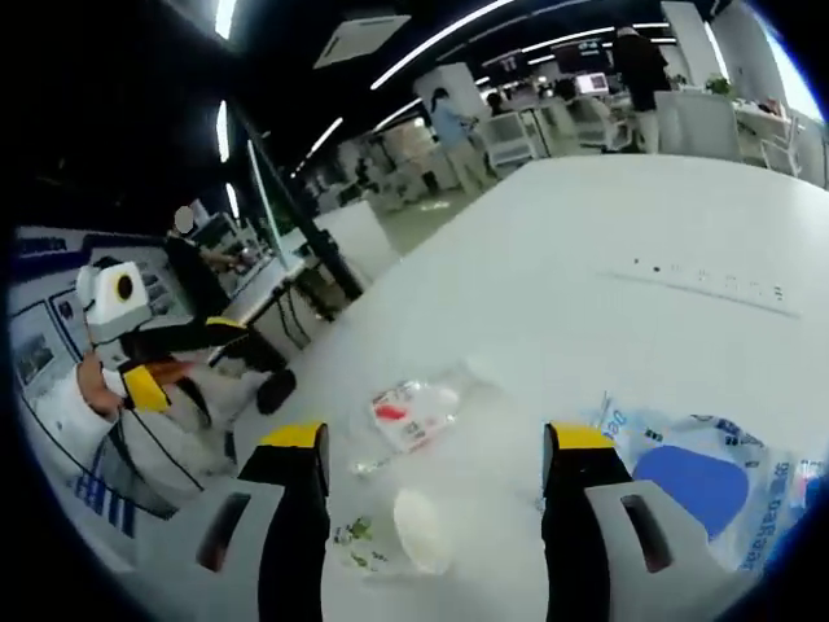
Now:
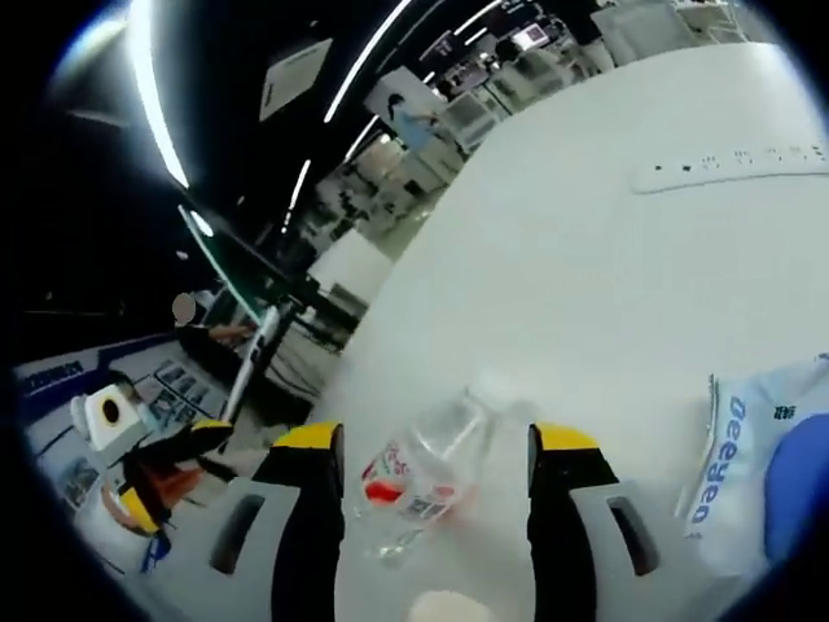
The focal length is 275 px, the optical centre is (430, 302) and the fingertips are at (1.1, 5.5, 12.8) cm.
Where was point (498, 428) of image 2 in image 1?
[472, 393]
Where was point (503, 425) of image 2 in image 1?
[476, 392]
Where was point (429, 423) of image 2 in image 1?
[418, 379]
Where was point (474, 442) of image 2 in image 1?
[455, 397]
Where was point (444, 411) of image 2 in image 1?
[430, 373]
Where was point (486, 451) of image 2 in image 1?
[458, 407]
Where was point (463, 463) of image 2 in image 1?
[445, 409]
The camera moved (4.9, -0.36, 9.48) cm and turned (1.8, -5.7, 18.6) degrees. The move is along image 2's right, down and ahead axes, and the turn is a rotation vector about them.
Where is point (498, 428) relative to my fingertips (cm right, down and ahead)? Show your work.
In image 1: (472, 393)
Lens distortion: too large to triangulate
Depth by eye: about 17.1 cm
Right of the camera: about 4.7 cm
Down from the camera: about 8.7 cm
Offset = (right, down, depth) - fingertips = (4.7, 8.7, 17.1) - (1.1, 5.5, 12.8) = (3.6, 3.2, 4.3) cm
Between the fingers? no
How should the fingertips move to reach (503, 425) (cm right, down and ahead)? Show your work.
In image 1: (476, 392)
Lens distortion: too large to triangulate
Depth by eye: about 17.0 cm
Right of the camera: about 5.0 cm
Down from the camera: about 8.4 cm
Offset = (right, down, depth) - fingertips = (5.0, 8.4, 17.0) - (1.1, 5.5, 12.8) = (3.9, 2.9, 4.2) cm
Between the fingers? no
